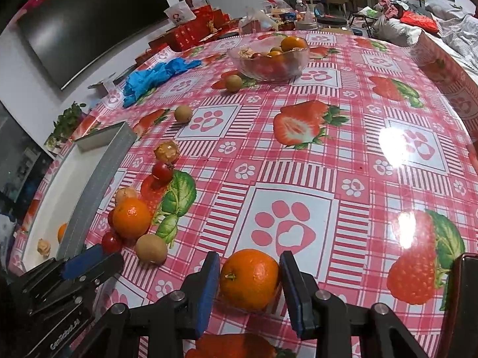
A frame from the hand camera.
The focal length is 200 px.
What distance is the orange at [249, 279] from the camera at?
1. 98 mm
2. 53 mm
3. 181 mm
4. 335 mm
1
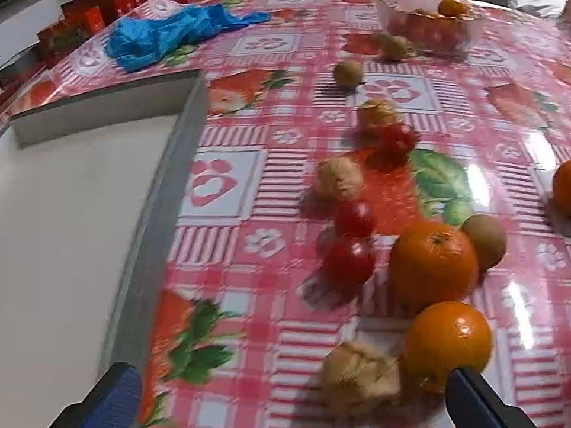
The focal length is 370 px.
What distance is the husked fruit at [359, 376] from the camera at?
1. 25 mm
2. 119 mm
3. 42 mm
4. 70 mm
2
